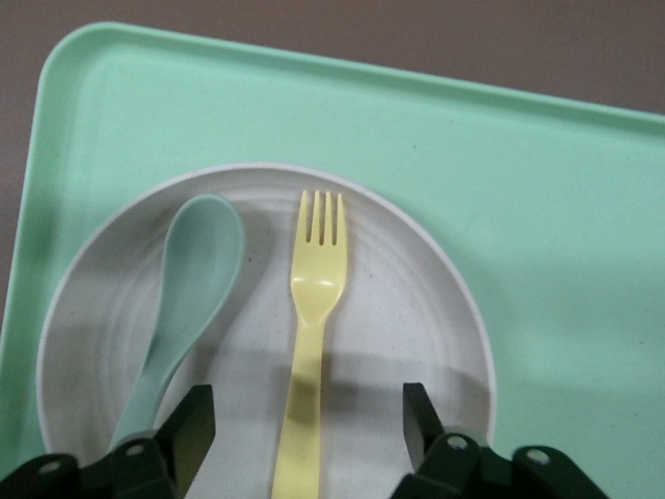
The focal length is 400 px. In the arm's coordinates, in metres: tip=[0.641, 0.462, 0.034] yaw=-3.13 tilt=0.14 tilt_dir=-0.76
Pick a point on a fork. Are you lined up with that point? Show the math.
Fork: pixel (309, 364)
Spot straight below the gripper: (314, 383)
Error right in the image ~ -0.002 m
Error up in the image ~ 0.009 m
Image right, in the arm's axes = (cos(yaw), sin(yaw)) = (cos(-3.13), sin(-3.13)) = (-1.000, -0.012)
Image up, in the arm's axes = (-sin(yaw), cos(yaw)) = (0.012, -1.000)
Move = error right * image right + error up * image up = -0.002 * (-1.000, -0.012) + 0.009 * (0.012, -1.000) = (0.002, -0.009) m
Target = tip + move = (0.641, 0.462) + (0.002, -0.009) = (0.643, 0.453) m
Distance to move = sqrt(0.002**2 + (-0.009)**2) = 0.009 m
Lined up (within 0.02 m)? 0.009 < 0.02, so yes
